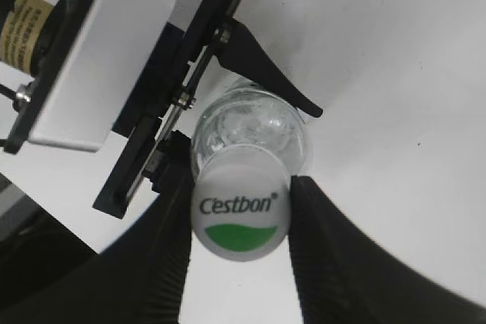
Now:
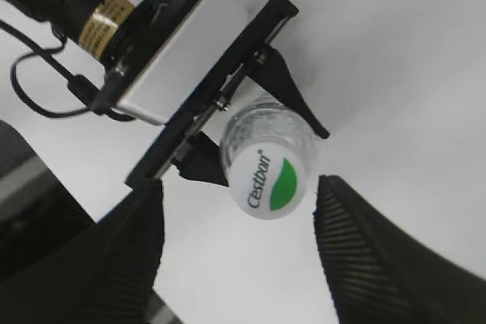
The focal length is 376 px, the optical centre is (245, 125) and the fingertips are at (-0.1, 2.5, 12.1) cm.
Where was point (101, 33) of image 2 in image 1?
[20, 46]
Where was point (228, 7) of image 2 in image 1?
out of view
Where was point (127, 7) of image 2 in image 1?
[43, 8]
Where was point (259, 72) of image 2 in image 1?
[224, 54]
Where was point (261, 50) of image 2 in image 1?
[223, 25]
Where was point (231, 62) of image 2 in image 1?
[190, 47]
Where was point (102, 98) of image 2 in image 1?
[11, 136]
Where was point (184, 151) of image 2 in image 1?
[155, 160]
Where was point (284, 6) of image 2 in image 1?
out of view
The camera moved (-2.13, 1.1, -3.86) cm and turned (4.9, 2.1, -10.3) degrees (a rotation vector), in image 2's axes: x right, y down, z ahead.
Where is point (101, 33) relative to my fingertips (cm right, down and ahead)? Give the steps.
Match in image 1: (20, 46)
Lens distortion: small
Corrected for the turn = (20, 46) rotated by (-4.9, -2.1, 10.3) degrees = (21, 37)
Disparity in x = 21 - 101 = -80 px
Pixels from centre = 21 - 245 = -224 px
Depth = (focal length * move right - pixels from centre * move ahead) / disparity = (376 * (-2.13) - (-224) * (-3.86)) / (-80) = (-800.88 - 864.64) / (-80) = -1665.52 / (-80) = 20.8 cm
Right of the camera = (x - centre x) * depth / focal length = (101 - 245) * 20.8 / 376 = -8.0 cm
Down from the camera = (y - centre y) * depth / focal length = (33 - 125) * 20.8 / 376 = -5.1 cm
Offset = (right, down, depth) - fingertips = (-8.0, -5.1, 20.8) - (-0.1, 2.5, 12.1) = (-7.9, -7.6, 8.7) cm
Between the fingers? no
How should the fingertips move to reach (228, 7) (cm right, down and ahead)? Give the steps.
Match in image 1: out of view, so can't triangulate
Estimated depth ≈ 15.8 cm
Right of the camera = (x - centre x) * depth / focal length = (228 - 245) * 15.8 / 376 = -0.7 cm
Down from the camera = (y - centre y) * depth / focal length = (7 - 125) * 15.8 / 376 = -5.0 cm
Offset = (right, down, depth) - fingertips = (-0.7, -5.0, 15.8) - (-0.1, 2.5, 12.1) = (-0.6, -7.5, 3.7) cm
Between the fingers? no
